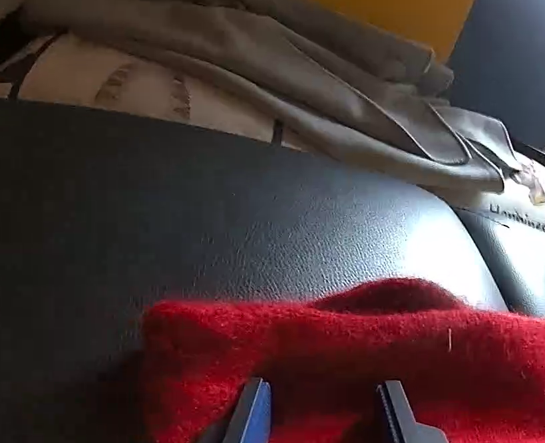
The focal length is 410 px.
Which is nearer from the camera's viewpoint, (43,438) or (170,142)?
(43,438)

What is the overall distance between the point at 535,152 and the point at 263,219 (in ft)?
2.665

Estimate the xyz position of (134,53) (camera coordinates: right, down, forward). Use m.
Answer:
(-0.183, -0.223, 0.487)

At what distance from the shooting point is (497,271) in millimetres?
248

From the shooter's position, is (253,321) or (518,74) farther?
(518,74)

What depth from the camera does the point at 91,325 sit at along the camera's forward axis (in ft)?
0.423

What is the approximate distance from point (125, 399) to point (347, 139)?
17.33 inches

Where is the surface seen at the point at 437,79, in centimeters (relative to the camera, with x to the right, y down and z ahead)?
(29.7, -27.5, 69.3)

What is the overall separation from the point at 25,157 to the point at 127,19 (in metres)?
0.411

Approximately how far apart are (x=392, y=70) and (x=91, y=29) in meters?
0.465

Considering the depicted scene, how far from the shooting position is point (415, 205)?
25.8cm

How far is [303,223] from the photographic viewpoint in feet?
0.674

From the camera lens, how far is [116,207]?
17.4cm

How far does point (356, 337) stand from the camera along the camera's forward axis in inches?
4.81

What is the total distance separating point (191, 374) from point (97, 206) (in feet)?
0.307

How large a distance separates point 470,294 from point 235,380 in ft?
0.508

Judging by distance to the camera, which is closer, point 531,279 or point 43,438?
point 43,438

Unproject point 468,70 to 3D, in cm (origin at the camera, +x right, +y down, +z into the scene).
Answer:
(38.4, -32.1, 73.1)

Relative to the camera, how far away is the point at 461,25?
27.08 inches

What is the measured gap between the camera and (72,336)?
0.123 meters

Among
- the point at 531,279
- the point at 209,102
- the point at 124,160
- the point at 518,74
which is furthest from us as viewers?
the point at 518,74

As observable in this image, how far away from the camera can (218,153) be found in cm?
22.9

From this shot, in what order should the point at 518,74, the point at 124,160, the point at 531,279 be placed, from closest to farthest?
the point at 124,160 < the point at 531,279 < the point at 518,74
